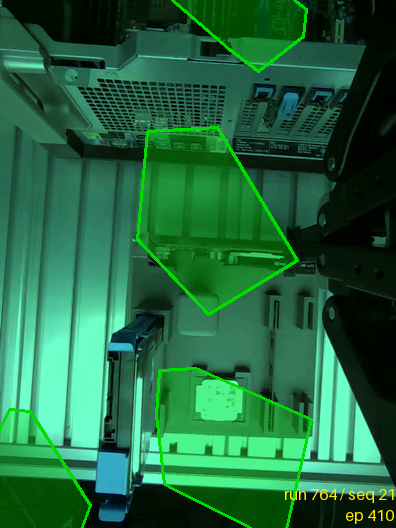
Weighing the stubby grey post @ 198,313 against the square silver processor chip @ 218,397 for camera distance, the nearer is the stubby grey post.
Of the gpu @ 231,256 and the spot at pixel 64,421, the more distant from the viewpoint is the spot at pixel 64,421.
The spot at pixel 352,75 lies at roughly eight inches from the camera.
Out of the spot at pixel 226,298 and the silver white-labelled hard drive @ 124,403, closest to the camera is the silver white-labelled hard drive @ 124,403.
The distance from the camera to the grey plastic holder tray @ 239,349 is fourteen inches.
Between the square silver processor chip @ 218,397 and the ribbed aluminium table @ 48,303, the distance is eight inches.
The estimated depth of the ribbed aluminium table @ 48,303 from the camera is fourteen inches.
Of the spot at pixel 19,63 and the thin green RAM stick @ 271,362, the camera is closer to the spot at pixel 19,63.
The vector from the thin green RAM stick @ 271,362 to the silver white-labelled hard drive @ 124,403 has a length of seven inches.
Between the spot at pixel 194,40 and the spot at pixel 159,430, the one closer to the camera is the spot at pixel 194,40.
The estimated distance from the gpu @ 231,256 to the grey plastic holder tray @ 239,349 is five inches.
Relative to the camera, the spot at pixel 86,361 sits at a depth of fourteen inches.
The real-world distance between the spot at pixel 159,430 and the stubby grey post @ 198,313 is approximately seven inches.
